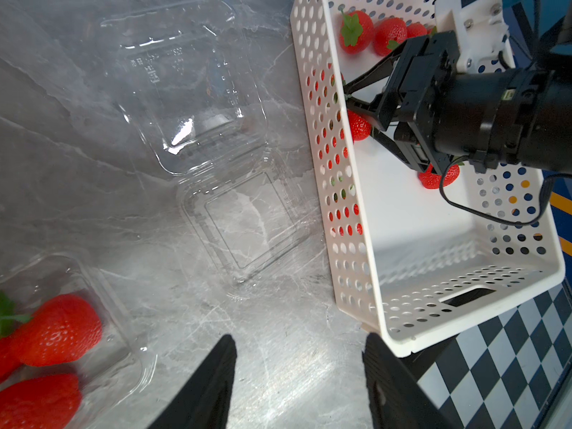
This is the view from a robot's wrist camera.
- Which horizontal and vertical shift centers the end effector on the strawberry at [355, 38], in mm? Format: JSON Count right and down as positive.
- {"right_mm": 61, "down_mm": -130}
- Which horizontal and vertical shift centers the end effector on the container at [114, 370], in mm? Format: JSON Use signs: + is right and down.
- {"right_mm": -140, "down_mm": 92}
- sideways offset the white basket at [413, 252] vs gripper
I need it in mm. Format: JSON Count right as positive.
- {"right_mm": 134}
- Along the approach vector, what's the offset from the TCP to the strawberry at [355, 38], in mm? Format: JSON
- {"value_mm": 270}
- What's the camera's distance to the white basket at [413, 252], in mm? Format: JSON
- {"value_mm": 293}
